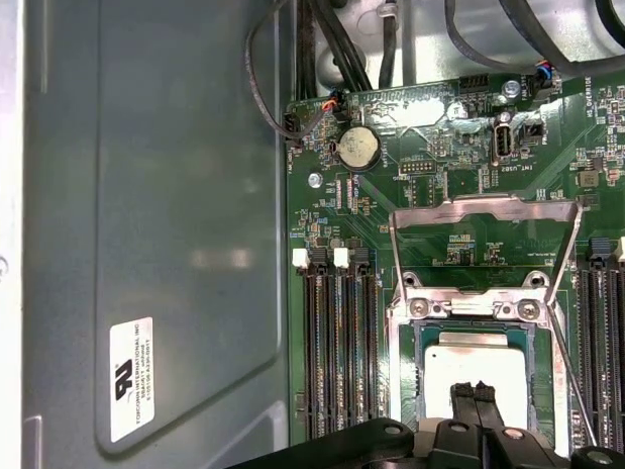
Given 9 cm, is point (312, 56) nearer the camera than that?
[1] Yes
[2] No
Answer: 2
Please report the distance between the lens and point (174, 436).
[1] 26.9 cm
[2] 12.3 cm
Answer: 2
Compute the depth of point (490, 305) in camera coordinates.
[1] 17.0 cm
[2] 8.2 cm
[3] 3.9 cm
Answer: 1
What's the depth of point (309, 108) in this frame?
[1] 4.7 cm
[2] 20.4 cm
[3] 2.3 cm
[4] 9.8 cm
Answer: 2
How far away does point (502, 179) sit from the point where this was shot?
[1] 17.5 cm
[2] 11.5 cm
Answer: 1
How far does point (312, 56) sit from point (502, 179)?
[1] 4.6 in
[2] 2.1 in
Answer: 1
